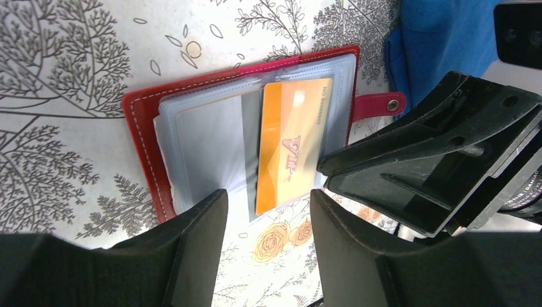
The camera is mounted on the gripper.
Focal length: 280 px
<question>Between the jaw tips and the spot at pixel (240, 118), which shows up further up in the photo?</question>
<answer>In the photo, the spot at pixel (240, 118) appears further up.</answer>
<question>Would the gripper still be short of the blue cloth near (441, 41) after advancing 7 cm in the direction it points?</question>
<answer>Yes</answer>
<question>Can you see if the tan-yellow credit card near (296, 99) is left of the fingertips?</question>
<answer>No</answer>
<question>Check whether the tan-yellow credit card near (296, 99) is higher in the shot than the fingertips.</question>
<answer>Yes.</answer>
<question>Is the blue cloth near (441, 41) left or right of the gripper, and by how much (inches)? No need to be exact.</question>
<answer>Approximately 5 in to the right.</answer>
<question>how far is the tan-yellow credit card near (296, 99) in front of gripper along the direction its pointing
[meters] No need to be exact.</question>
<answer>That'd be 0.05 m.</answer>
